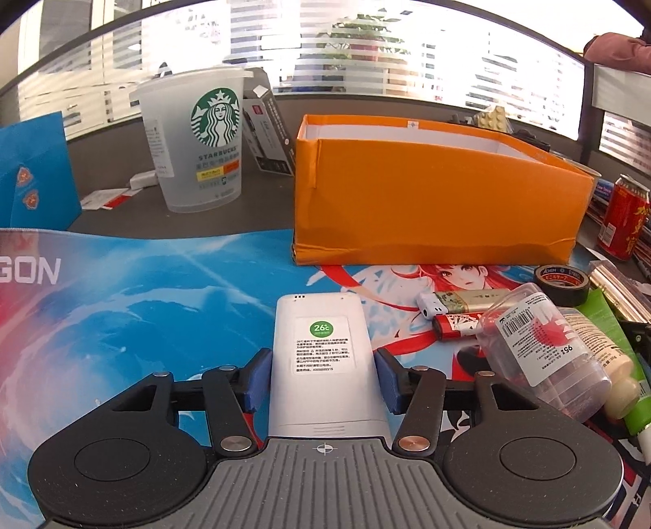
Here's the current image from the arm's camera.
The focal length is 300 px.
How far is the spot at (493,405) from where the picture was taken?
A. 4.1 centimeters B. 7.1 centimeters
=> B
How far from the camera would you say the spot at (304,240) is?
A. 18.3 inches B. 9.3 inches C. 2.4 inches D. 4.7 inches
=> B
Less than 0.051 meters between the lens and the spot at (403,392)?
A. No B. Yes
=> A
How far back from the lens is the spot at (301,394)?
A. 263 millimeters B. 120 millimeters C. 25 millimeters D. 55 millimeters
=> B
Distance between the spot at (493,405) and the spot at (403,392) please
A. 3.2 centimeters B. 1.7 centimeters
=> A
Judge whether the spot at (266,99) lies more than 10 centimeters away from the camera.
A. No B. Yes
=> B
